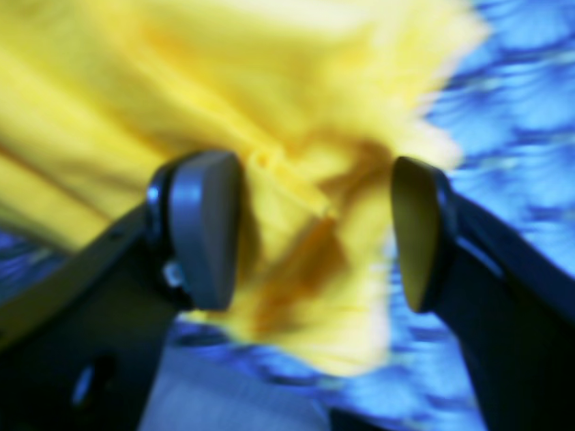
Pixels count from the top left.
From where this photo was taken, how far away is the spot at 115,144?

about 11 centimetres

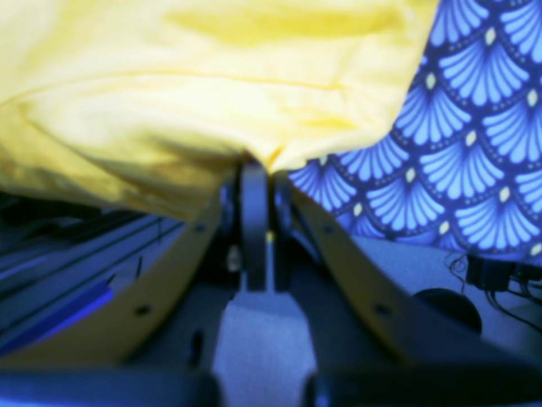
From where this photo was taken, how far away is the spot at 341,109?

about 12 centimetres

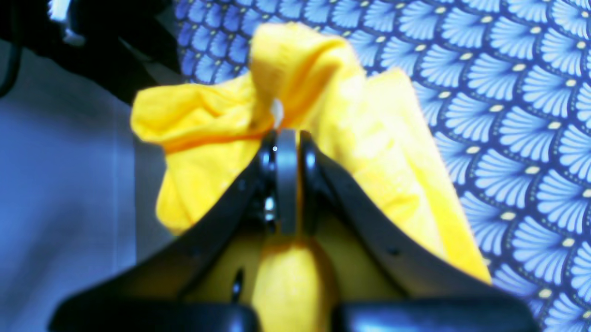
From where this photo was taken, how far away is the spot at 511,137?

about 14 centimetres

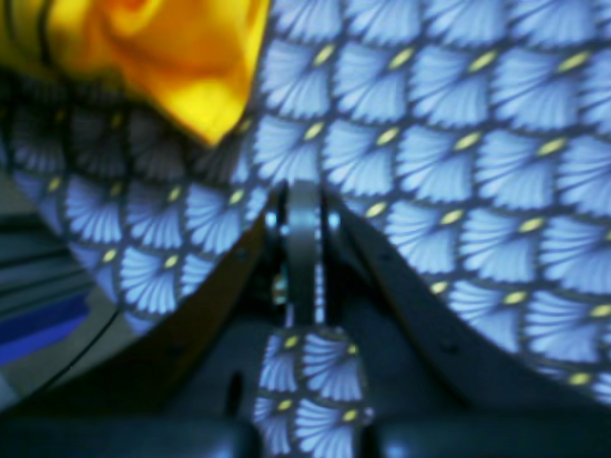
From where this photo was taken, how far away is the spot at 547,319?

about 13 centimetres

